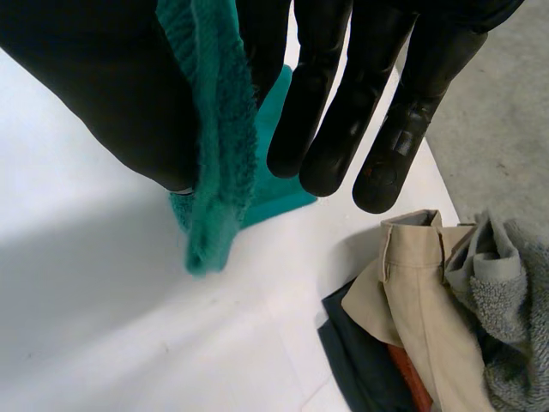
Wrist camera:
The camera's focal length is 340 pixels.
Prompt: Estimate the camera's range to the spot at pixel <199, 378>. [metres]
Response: The spot at pixel <199, 378> sits about 0.278 metres away.

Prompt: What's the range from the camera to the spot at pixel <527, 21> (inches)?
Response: Around 21.8 inches.

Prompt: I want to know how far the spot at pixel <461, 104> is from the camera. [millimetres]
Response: Roughly 649 millimetres.

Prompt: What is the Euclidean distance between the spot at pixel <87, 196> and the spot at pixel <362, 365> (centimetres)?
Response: About 30.6 centimetres, straight-line.

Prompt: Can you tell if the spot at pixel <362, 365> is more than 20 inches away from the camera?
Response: No

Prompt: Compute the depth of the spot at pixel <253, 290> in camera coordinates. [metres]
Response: Estimated at 0.331 metres.

